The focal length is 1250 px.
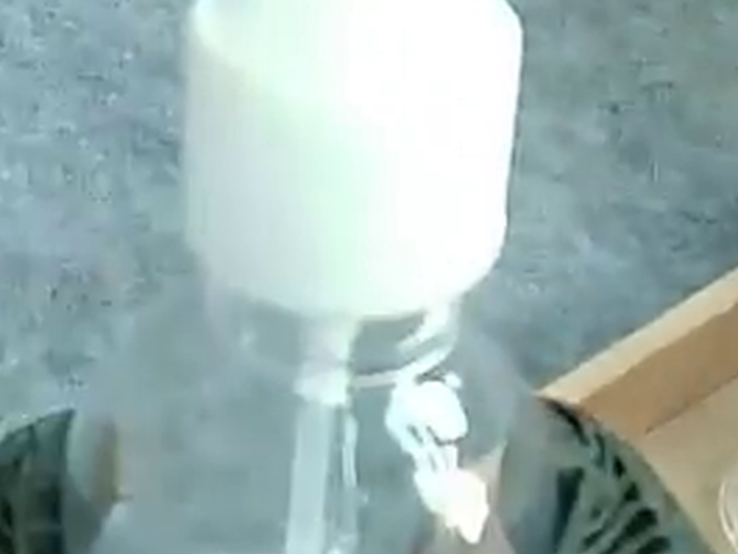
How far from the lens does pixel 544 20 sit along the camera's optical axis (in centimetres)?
33.0

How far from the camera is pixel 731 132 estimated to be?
314 millimetres

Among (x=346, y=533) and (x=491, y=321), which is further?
(x=491, y=321)

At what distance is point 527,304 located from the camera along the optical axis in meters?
0.277

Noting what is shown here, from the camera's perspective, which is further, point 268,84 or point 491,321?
point 491,321

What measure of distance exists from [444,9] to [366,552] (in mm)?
46

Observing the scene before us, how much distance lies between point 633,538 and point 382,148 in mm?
42

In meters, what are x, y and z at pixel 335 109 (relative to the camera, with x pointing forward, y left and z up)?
(0.083, 0.002, 0.011)

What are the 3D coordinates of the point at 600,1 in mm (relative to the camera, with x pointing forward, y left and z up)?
(337, -63, 75)

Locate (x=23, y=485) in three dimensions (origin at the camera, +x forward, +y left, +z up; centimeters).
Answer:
(10.5, 2.9, -1.7)

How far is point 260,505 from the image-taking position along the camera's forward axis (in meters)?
0.101

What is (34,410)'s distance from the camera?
0.814 ft

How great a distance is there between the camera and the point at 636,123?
31.2 centimetres

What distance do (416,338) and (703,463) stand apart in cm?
17.6

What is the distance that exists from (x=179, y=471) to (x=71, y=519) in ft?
0.036

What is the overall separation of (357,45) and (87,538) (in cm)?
4.8

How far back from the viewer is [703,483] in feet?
0.835

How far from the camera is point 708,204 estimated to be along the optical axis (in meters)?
0.299

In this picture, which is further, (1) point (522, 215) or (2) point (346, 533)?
(1) point (522, 215)

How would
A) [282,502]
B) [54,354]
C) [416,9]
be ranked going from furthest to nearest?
[54,354], [282,502], [416,9]

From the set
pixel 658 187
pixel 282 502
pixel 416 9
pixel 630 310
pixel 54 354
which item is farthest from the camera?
pixel 658 187

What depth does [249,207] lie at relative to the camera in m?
0.089
